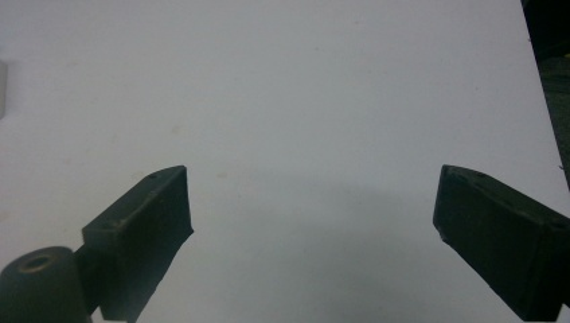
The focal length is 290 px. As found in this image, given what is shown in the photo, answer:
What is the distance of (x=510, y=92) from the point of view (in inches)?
8.03

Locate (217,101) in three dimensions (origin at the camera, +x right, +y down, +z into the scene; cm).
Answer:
(-5.3, -4.7, 23.1)

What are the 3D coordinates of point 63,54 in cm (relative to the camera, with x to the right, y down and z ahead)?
(-22.7, -11.0, 29.9)

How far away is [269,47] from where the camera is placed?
0.265 metres

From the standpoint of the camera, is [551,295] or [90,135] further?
[90,135]

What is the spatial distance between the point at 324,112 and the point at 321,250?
0.101 m

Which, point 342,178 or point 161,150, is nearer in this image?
point 342,178

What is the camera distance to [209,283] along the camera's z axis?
0.151 m

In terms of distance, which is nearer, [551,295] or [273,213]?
[551,295]

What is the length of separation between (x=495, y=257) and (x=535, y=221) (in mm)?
16

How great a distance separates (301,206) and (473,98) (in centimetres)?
14.6

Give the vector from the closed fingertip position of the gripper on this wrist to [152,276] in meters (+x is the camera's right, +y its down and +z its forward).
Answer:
(-0.043, 0.023, -0.038)

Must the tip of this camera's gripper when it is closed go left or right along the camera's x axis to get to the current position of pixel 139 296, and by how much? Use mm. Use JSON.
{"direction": "left", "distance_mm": 43}

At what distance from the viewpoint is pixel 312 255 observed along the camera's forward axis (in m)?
0.154

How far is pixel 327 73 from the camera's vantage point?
0.775 feet

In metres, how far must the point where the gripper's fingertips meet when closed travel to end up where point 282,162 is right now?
0.079

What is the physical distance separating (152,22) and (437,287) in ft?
1.149

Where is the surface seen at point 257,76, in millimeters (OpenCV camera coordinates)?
(-23, -71, 244)

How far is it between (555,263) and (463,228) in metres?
0.023

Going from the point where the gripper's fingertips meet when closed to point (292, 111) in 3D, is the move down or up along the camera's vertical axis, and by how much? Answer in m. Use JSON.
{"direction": "up", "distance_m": 0.043}

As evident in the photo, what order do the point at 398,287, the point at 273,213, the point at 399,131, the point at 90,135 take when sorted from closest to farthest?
the point at 398,287 < the point at 273,213 < the point at 399,131 < the point at 90,135

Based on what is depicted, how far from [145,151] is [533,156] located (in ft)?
0.821

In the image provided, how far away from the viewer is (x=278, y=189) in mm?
179

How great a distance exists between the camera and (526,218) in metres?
0.064

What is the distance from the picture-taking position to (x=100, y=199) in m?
0.188

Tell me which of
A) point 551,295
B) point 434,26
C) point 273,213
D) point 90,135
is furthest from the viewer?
point 434,26

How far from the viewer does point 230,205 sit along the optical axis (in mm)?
177
